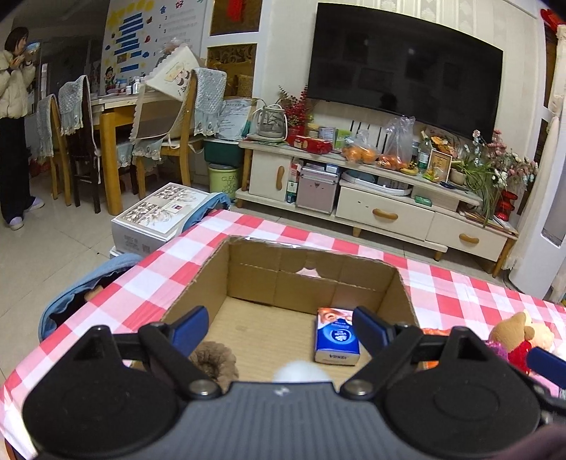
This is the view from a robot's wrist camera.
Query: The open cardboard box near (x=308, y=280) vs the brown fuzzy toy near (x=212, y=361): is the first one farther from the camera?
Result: Yes
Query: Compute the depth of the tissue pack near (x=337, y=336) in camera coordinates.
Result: 26.7 cm
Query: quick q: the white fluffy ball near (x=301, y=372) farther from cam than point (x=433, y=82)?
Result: No
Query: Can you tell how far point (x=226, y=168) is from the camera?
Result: 147.9 cm
